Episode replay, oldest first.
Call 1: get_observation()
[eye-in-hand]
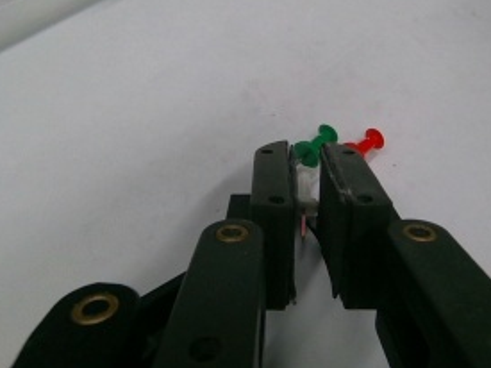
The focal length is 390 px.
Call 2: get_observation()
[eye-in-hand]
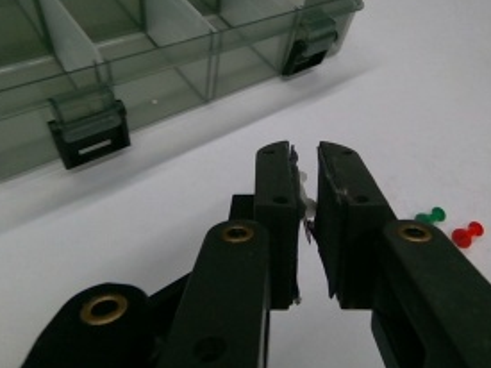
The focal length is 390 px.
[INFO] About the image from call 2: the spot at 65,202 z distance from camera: 15.5 centimeters.
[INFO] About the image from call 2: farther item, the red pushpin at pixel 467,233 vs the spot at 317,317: The red pushpin at pixel 467,233.
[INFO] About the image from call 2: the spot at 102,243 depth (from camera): 14.7 centimeters.
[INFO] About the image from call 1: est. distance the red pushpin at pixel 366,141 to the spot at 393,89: 3.1 centimeters.
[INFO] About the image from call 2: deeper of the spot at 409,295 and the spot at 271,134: The spot at 271,134.
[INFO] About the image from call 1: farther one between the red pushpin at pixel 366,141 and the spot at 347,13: The spot at 347,13.
